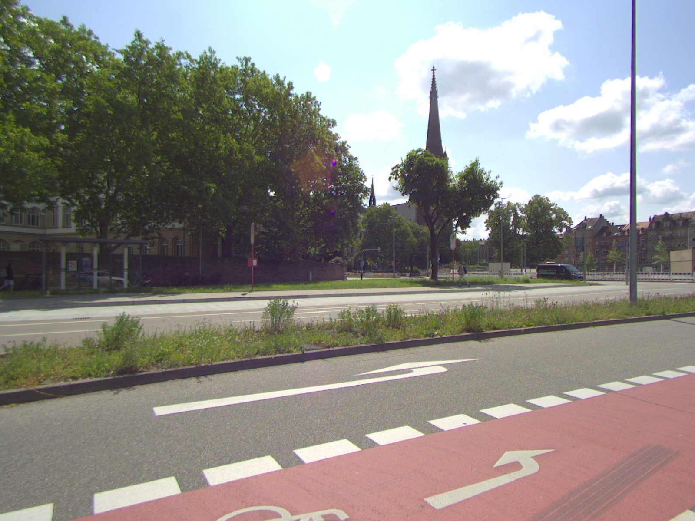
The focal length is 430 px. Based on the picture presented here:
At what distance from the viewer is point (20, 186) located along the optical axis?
2088cm

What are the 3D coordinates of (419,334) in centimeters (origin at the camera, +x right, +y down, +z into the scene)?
(131, 131, 786)

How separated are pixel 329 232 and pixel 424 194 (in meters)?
13.0

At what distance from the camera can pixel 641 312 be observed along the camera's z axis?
1239 centimetres

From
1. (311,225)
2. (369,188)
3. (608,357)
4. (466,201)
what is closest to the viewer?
(608,357)

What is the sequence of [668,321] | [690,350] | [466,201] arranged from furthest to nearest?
1. [466,201]
2. [668,321]
3. [690,350]

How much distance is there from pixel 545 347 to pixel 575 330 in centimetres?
249

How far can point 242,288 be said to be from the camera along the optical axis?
22178 mm

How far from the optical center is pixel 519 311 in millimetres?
10817

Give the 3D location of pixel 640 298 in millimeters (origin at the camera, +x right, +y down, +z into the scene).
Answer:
(10681, 1315, 16062)

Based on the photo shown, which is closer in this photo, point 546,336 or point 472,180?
point 546,336

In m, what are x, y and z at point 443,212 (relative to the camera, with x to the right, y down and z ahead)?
(8.02, -3.83, 36.23)

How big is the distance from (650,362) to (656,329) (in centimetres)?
406

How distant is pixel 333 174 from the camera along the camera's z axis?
4541 centimetres

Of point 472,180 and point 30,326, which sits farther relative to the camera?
point 472,180

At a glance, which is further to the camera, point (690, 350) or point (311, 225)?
point (311, 225)

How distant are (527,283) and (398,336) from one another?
25.9 m

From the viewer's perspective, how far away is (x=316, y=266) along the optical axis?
174 ft

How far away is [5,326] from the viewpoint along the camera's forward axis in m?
10.1

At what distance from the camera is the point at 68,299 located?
1622 cm

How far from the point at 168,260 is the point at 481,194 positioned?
1001 inches

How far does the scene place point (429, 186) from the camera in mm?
35564

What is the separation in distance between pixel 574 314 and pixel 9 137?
77.6 ft
